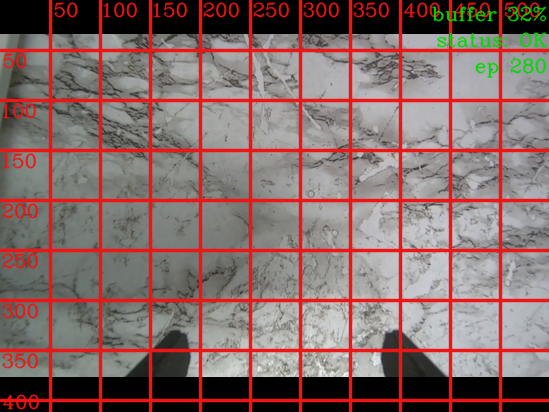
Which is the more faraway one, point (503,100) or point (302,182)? point (503,100)
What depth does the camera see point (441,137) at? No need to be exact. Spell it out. one hundred ninety-two millimetres
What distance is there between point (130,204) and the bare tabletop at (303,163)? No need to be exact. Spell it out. one hundred thirteen millimetres
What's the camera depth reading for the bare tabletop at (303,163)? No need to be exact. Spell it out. one hundred seventy-six millimetres
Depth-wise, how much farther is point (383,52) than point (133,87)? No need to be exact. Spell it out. twenty-six millimetres
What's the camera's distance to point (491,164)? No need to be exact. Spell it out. one hundred ninety-five millimetres
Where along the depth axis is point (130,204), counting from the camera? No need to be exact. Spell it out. one hundred sixty millimetres
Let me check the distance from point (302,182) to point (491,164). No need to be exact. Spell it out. one hundred fifty-one millimetres
